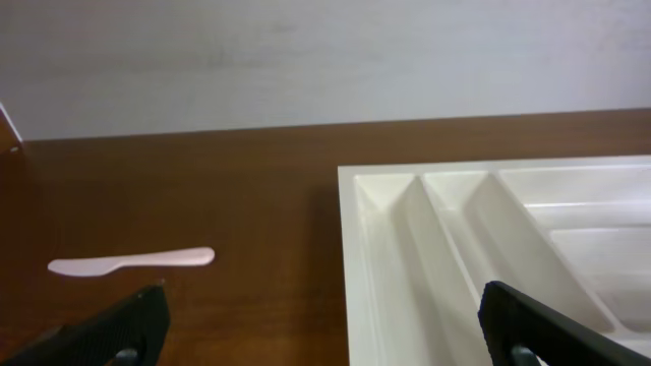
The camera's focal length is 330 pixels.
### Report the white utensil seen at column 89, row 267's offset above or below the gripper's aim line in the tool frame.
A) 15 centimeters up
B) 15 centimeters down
B

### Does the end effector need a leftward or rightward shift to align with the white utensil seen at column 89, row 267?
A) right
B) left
B

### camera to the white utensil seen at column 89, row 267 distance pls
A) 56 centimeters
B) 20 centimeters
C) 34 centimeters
C

